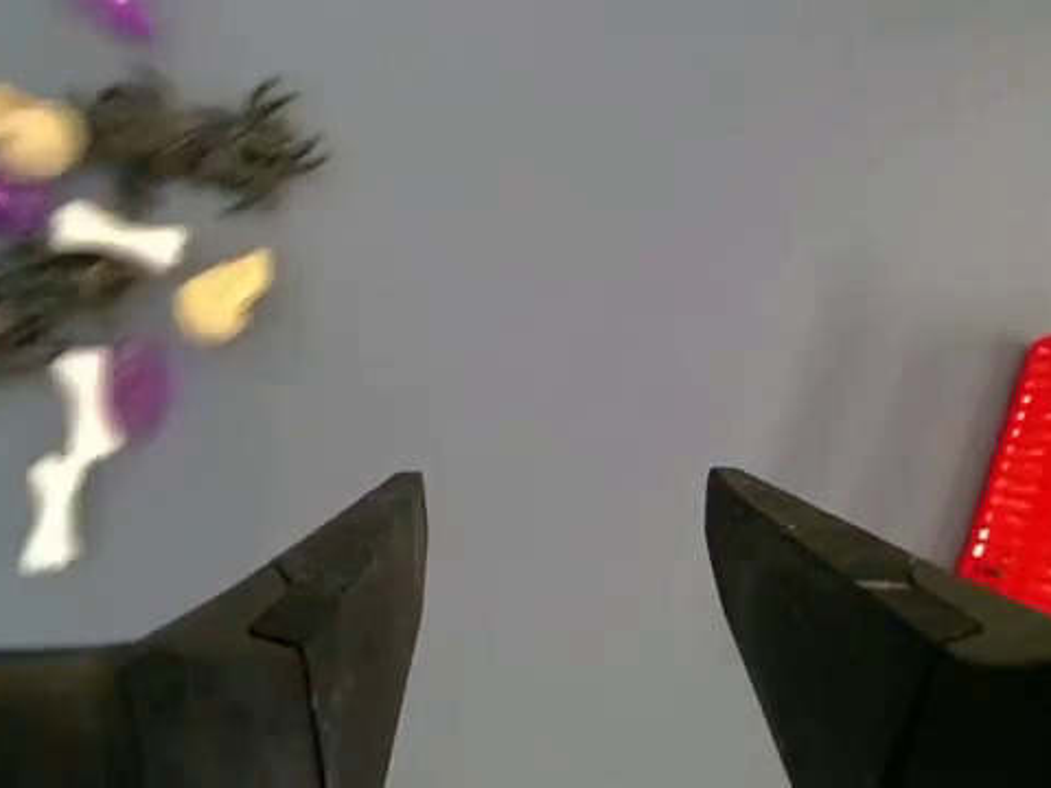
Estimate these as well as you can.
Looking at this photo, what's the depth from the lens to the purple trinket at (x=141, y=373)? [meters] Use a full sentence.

The purple trinket at (x=141, y=373) is at a depth of 0.165 m.

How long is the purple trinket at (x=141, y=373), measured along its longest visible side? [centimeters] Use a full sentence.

Along its longest axis, the purple trinket at (x=141, y=373) measures 2.3 cm.

